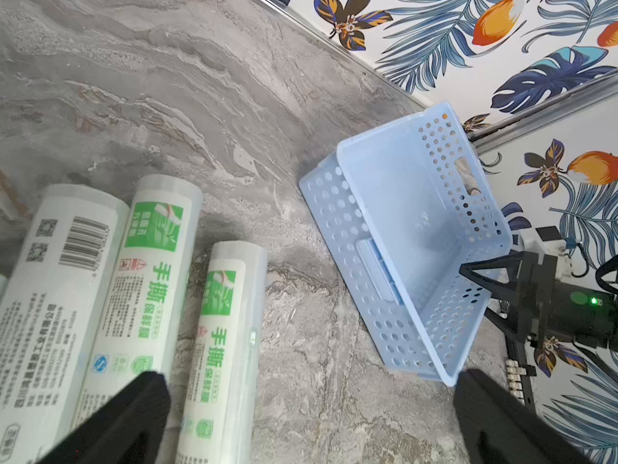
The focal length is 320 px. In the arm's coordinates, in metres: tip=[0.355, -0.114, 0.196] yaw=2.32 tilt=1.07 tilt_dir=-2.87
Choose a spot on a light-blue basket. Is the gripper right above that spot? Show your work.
Light-blue basket: at (402, 221)
Going straight down, the gripper lands at: (148, 378)
Gap right in the image ≈ 0.320 m
Gap up in the image ≈ 0.196 m
Image right, in the arm's axes = (cos(yaw), sin(yaw)) = (cos(2.32), sin(2.32)) = (-0.681, 0.732)
Image up, in the arm's axes = (-sin(yaw), cos(yaw)) = (-0.732, -0.681)
Move = gap right × image right + gap up × image up = 0.320 × (-0.681, 0.732) + 0.196 × (-0.732, -0.681) = (-0.361, 0.101) m
New position = tip + move = (0.355, -0.114) + (-0.361, 0.101) = (-0.006, -0.013) m
Length of the move = √((-0.361)² + 0.101²) = 0.375 m
Lined up (within 0.02 m)? 0.375 ≥ 0.02, so no
